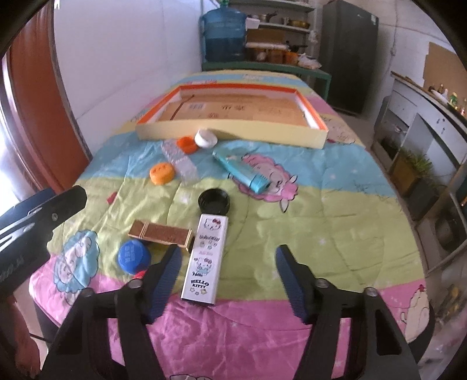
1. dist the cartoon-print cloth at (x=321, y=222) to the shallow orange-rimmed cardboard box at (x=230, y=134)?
Looks like 17.1 centimeters.
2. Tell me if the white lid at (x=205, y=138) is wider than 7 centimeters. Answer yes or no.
no
